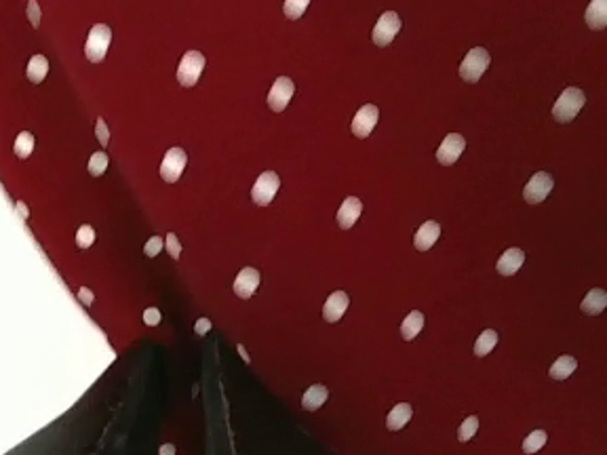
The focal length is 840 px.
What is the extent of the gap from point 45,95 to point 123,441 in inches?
2.51

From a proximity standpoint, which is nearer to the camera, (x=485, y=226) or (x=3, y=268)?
(x=485, y=226)

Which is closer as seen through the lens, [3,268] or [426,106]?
[426,106]

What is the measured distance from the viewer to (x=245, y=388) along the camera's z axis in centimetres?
11.3

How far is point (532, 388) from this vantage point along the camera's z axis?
13.2 cm

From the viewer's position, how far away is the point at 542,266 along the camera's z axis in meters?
0.123

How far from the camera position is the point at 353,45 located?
0.116 meters

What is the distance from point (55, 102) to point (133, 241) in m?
0.026

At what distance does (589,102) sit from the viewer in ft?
0.367

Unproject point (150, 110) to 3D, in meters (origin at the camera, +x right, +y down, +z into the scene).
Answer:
(-0.024, -0.018, 0.127)

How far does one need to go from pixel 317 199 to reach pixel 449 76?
26 mm

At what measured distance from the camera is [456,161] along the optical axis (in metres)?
0.119

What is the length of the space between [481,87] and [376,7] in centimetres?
1.8

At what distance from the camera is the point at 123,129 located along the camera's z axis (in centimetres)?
13.0

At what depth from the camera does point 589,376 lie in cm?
12.8

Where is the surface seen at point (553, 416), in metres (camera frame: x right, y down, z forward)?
(0.038, 0.029, 0.133)

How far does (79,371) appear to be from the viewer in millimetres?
152

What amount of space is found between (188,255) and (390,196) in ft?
0.113

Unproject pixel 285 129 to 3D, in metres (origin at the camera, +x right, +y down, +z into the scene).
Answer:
(-0.003, -0.014, 0.123)

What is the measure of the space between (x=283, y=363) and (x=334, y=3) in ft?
0.191
